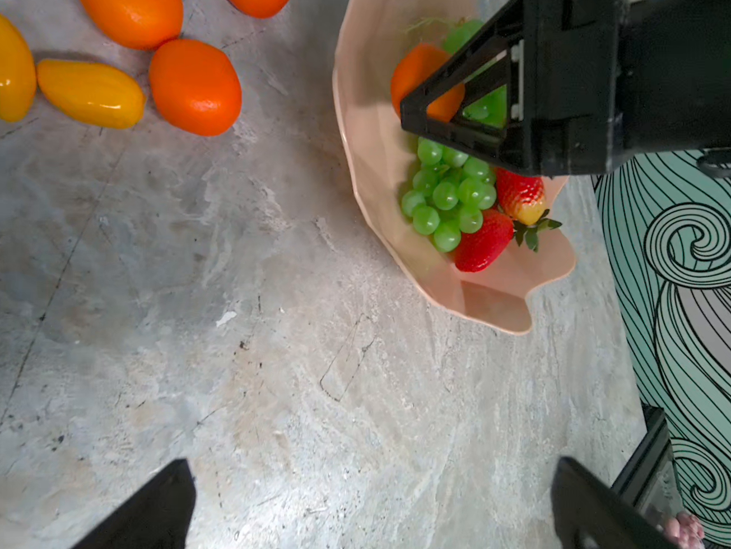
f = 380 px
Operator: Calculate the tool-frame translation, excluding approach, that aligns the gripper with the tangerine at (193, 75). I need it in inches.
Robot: 3.4 inches to the left, 3.2 inches up.
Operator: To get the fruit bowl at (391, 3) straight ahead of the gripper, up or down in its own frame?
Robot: Up.
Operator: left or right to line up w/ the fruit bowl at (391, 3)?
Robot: Right.
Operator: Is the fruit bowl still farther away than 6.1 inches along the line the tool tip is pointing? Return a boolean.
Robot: True
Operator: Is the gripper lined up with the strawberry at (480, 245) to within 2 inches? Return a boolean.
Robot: False
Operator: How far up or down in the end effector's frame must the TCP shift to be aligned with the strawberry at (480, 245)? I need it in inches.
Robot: 1.0 inches down.
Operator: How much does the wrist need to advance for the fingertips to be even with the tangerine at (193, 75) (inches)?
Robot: Roughly 5.3 inches.
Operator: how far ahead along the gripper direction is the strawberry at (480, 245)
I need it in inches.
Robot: Roughly 7.1 inches.
